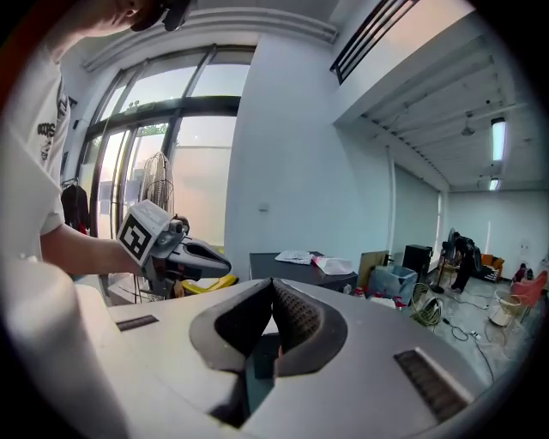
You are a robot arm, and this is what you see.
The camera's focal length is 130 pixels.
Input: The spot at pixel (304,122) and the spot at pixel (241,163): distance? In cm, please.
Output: 91 cm.
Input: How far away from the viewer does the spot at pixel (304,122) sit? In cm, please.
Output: 131 cm.
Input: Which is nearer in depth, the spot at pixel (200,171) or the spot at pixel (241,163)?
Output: The spot at pixel (241,163).
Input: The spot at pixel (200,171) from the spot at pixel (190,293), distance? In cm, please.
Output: 139 cm.
